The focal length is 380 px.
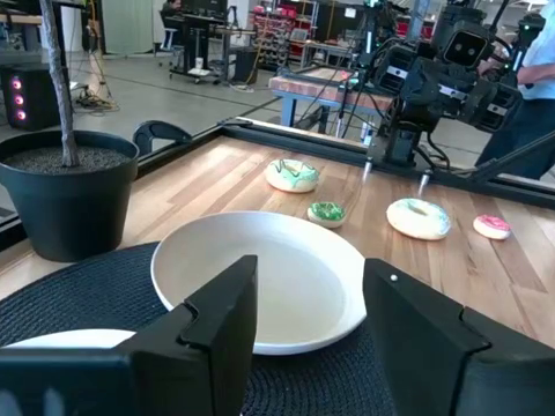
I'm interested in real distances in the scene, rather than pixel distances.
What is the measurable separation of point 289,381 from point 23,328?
20.2cm

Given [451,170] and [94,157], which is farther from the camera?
[451,170]

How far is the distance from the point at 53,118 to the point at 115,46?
2.311 m

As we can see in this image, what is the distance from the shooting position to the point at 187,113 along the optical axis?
3.607m

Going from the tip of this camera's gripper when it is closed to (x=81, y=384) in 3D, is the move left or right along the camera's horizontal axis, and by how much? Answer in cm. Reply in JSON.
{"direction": "left", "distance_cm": 3.1}

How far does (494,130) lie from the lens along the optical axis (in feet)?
1.684

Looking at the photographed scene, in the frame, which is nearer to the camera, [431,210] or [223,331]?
[223,331]

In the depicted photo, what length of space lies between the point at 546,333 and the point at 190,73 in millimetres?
5000

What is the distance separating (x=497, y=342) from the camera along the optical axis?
6.1 cm

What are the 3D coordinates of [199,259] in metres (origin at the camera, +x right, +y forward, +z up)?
(-0.076, 0.366, -0.050)

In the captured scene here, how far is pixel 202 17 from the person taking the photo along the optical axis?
458.2cm

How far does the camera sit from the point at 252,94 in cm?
469.2

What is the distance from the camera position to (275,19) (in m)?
4.430

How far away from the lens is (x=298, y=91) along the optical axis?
178.1cm

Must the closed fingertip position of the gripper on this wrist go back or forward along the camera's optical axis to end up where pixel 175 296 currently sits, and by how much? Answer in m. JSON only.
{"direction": "forward", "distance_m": 0.197}

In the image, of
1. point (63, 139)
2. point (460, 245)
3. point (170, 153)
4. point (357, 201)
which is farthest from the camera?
point (170, 153)

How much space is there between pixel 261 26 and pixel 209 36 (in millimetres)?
680

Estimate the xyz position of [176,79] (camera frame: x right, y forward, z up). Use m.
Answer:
(-1.345, 5.020, 1.717)

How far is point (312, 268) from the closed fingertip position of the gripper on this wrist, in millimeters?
280

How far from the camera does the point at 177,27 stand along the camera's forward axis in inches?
186.65

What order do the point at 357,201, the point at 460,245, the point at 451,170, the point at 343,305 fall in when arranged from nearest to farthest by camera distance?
the point at 343,305 < the point at 460,245 < the point at 357,201 < the point at 451,170

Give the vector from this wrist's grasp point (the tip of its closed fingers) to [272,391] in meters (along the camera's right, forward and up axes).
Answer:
(-0.016, 0.150, -0.108)

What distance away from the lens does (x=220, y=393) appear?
0.061 meters

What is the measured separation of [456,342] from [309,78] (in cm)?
193.9

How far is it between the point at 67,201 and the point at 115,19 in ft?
17.609

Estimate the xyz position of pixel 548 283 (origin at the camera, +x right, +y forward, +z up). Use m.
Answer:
(0.325, 0.436, -0.091)

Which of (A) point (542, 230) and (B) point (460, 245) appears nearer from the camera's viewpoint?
(B) point (460, 245)
